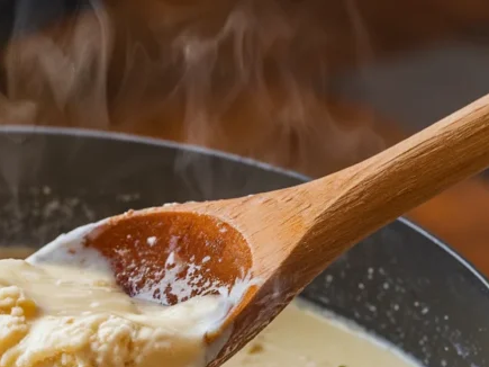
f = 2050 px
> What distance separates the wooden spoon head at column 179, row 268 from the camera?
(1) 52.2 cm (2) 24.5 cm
(1) 52.2 cm
